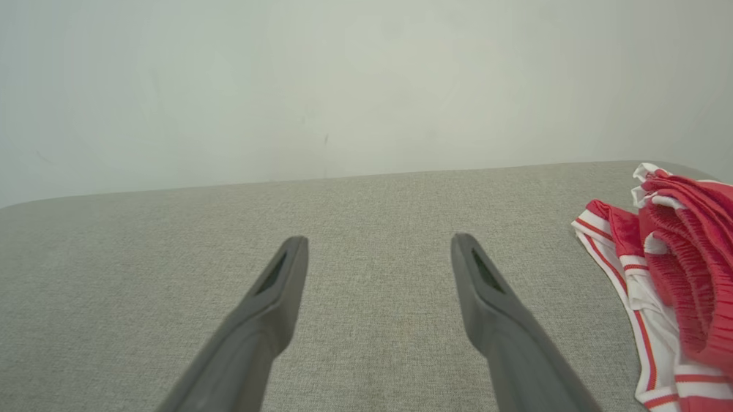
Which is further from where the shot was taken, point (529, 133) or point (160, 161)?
point (160, 161)

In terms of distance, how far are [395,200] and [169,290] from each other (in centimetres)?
22.4

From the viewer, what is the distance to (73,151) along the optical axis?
28.28 inches

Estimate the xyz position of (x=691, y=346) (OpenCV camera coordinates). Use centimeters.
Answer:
(16.8, 7.2, 16.1)

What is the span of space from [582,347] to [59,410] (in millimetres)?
323

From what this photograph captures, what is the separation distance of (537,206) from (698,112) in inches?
17.47

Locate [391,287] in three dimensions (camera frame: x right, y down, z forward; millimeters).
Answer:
(19, 61, 259)

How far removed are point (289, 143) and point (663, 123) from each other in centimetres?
62.9

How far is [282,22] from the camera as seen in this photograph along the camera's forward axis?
563mm

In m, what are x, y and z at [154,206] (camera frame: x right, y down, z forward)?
(-0.259, 0.000, 0.451)

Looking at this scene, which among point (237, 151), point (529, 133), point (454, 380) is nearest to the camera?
point (454, 380)

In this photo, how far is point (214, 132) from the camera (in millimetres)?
661

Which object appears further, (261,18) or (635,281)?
(261,18)

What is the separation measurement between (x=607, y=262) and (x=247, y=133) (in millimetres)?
587

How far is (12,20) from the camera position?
2.024 feet

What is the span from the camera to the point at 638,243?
23.4 centimetres

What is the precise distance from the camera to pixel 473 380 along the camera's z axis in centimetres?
18.9

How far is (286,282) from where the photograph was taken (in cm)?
8.9

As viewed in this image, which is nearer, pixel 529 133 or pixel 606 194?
pixel 606 194

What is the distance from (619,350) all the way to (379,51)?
510mm

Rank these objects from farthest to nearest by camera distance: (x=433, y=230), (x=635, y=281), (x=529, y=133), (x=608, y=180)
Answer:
1. (x=529, y=133)
2. (x=608, y=180)
3. (x=433, y=230)
4. (x=635, y=281)

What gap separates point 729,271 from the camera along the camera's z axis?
150mm

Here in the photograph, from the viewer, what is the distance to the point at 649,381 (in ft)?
0.55
